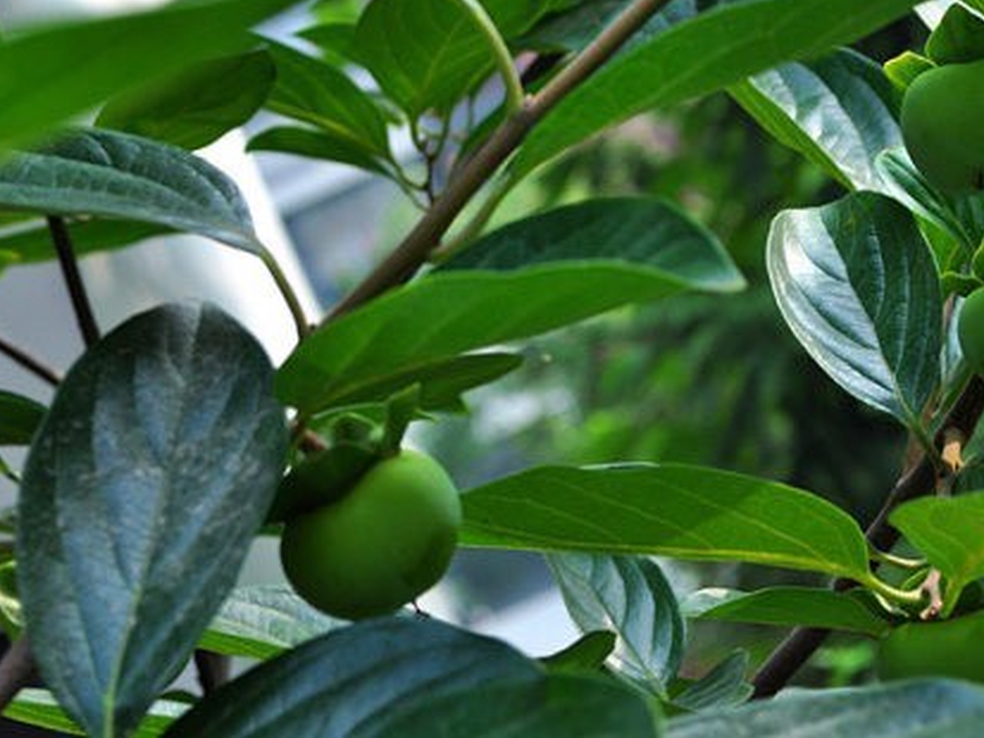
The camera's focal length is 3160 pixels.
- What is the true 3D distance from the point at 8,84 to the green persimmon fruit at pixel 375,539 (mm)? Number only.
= 228
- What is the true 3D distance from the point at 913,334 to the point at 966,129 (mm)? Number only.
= 129
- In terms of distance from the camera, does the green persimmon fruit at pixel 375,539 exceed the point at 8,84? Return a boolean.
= True
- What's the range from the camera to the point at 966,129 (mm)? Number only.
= 772
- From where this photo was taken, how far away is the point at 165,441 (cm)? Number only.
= 68.4
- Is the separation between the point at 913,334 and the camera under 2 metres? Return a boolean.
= True
